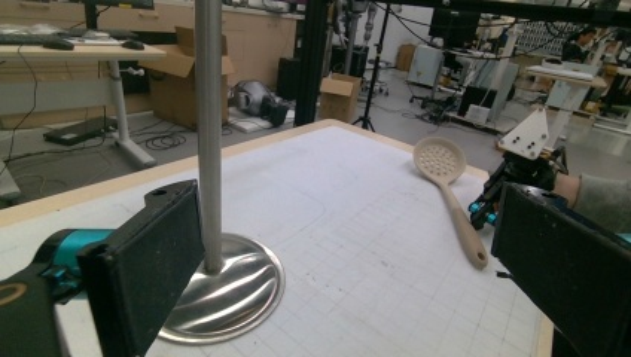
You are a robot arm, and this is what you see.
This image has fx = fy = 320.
The spot at pixel (469, 322) lies at roughly 325 mm from the camera.
Between the spot at pixel (6, 252) and the spot at pixel (43, 84), the one lying at greater depth is the spot at pixel (43, 84).
The spot at pixel (14, 139) is at a depth of 1856 mm.
The spot at pixel (564, 238) lies at roughly 68 mm from the camera.
The estimated depth of the spot at pixel (36, 208) from the camera is 394 mm.
The segment joining the spot at pixel (469, 322) and the spot at pixel (14, 139) has a length of 2470 mm.
From the lens, the spot at pixel (286, 73) is about 3281 mm away.
